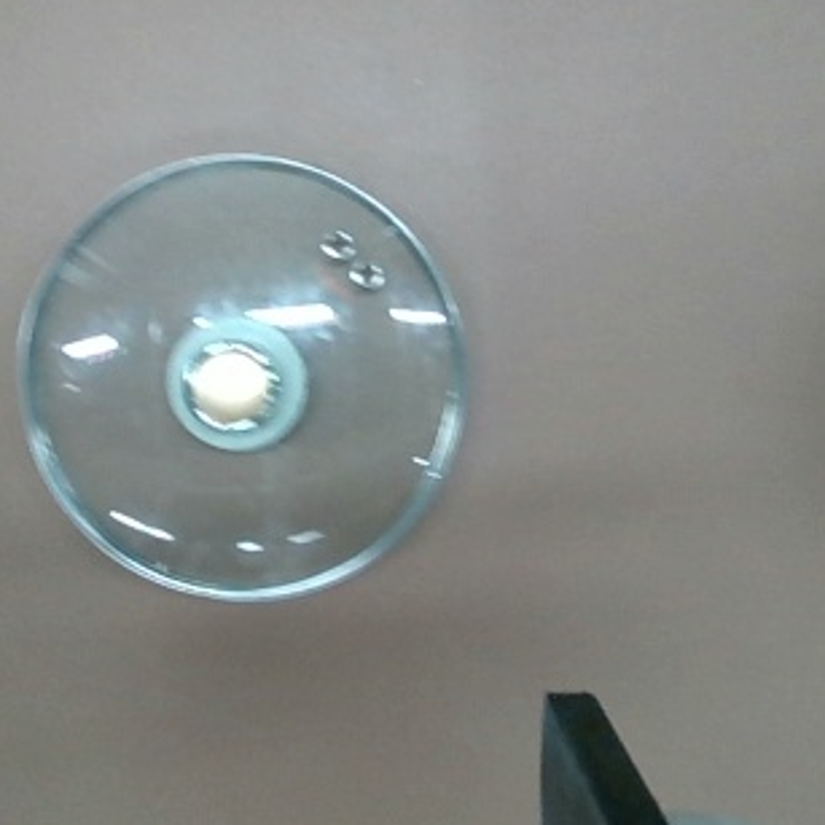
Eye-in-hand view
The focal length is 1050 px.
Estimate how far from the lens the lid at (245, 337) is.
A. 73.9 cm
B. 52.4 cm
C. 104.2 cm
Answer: B. 52.4 cm
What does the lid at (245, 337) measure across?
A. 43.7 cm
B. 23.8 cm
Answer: B. 23.8 cm
